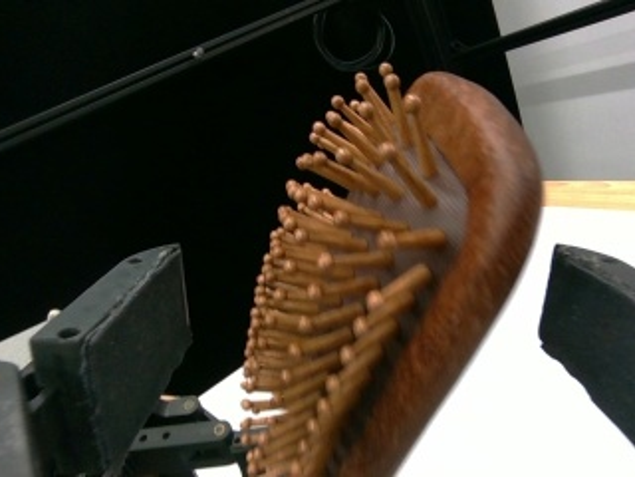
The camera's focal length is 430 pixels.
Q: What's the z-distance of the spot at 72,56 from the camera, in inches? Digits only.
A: 40.0
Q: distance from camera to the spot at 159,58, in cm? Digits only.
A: 109.9
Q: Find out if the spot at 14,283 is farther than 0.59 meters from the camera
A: yep
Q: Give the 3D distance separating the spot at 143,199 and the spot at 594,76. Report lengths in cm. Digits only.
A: 137.8
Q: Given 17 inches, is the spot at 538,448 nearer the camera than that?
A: yep
